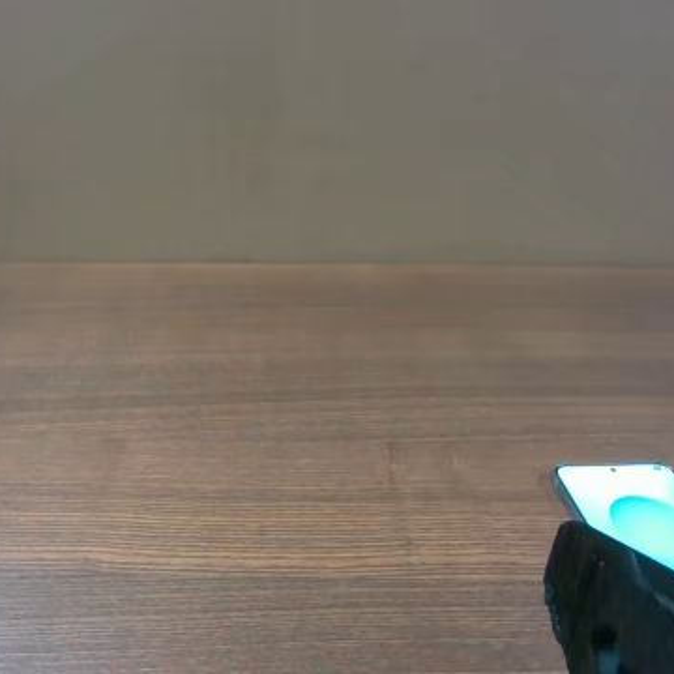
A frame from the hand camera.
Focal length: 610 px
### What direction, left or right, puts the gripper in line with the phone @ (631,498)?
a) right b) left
a

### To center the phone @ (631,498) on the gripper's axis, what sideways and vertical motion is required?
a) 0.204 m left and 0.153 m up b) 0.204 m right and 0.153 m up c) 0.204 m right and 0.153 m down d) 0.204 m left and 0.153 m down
c

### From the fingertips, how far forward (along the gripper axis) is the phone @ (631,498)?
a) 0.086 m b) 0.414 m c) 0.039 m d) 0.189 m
d

